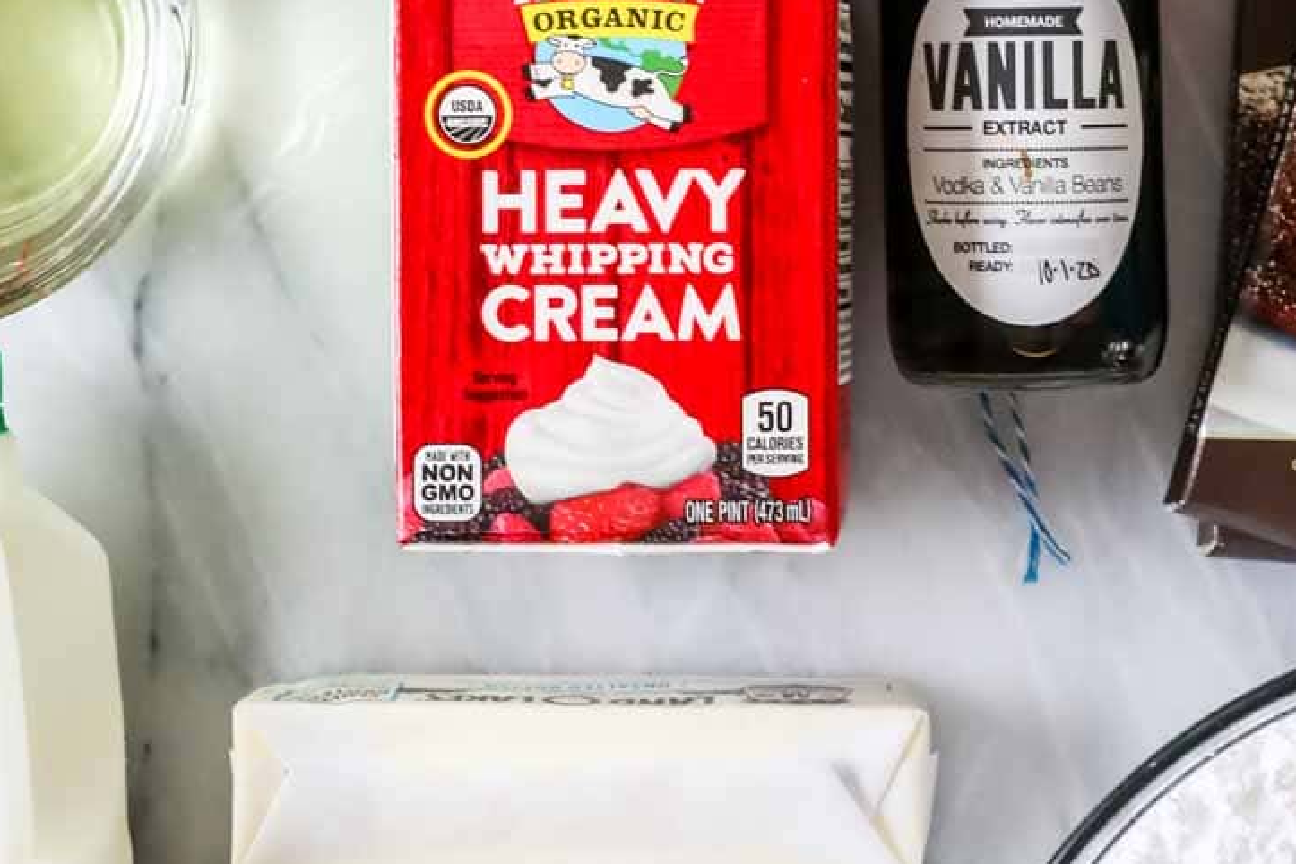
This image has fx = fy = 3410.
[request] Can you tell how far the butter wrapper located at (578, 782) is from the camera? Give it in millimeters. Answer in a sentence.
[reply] In this image, the depth of the butter wrapper located at (578, 782) is roughly 575 mm.
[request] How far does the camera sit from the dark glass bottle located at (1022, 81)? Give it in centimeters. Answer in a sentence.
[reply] Along the camera's viewing axis, the dark glass bottle located at (1022, 81) is 56.1 cm out.
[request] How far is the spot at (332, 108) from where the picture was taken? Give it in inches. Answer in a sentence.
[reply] The camera is separated from the spot at (332, 108) by 23.9 in.
